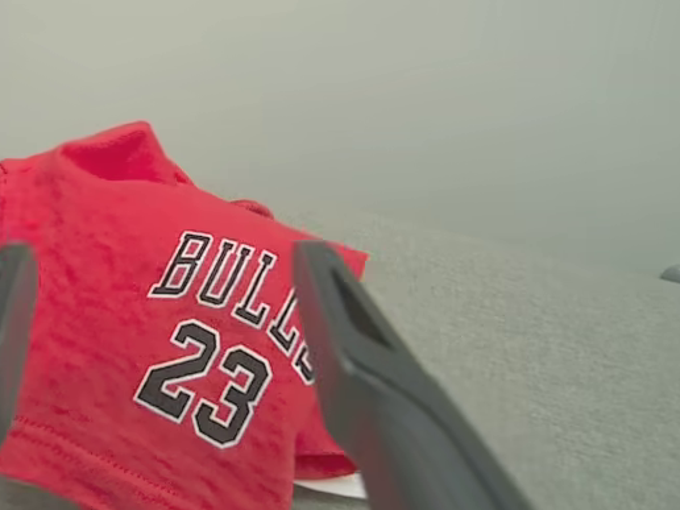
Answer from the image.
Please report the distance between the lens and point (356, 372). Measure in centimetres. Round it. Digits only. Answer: 8
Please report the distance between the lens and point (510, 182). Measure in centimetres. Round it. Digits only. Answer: 79
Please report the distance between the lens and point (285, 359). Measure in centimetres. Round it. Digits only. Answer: 20
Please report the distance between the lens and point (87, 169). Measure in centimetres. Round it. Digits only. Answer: 21
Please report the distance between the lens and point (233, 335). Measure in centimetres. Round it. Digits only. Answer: 20
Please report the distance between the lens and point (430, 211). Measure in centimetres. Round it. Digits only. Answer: 82
